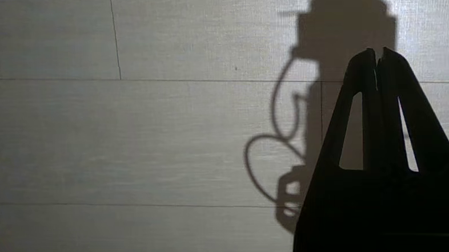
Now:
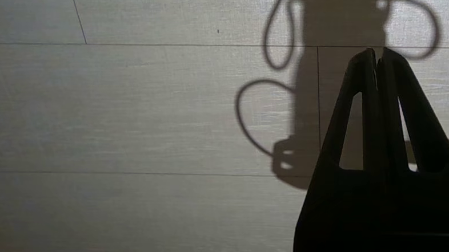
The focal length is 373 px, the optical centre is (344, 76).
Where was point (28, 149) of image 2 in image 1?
[51, 180]
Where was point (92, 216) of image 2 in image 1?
[100, 251]
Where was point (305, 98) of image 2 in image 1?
[310, 129]
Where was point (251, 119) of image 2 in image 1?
[260, 150]
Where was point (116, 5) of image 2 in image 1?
[151, 46]
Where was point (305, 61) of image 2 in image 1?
[310, 94]
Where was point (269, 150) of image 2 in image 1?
[275, 180]
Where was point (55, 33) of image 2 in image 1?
[95, 70]
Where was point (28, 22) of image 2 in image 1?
[74, 61]
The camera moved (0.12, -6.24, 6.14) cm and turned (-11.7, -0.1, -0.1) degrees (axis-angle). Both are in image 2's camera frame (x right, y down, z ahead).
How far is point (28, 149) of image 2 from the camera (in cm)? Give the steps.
Match in image 1: (51, 180)
Lens distortion: too large to triangulate
Estimated depth ≈ 52.3 cm
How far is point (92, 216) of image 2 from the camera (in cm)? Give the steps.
Match in image 1: (100, 251)
Lens distortion: too large to triangulate
Estimated depth ≈ 57.0 cm
